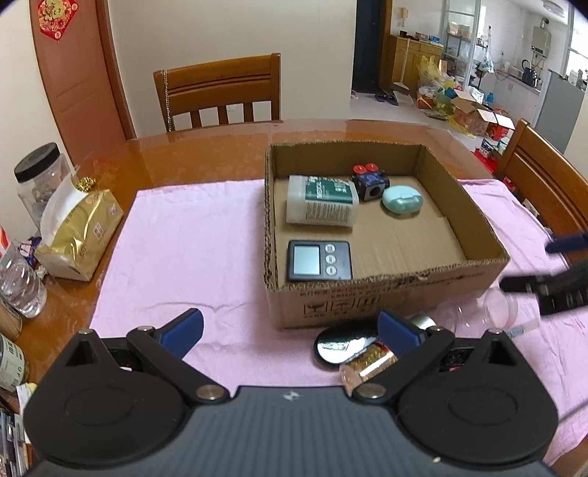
### How far back from the lens is the point at (384, 99)?
Approximately 297.1 centimeters

### Depth estimate for the point at (408, 377), please.
Approximately 6.4 centimeters

### Now determine: the point at (266, 76) or the point at (468, 176), which is farther from the camera?
The point at (266, 76)

### What's the camera's distance to the point at (402, 80)?
Approximately 299.7 centimeters

### Estimate the real-world distance between the point at (408, 377) and the point at (402, 80).
Approximately 401.8 centimeters

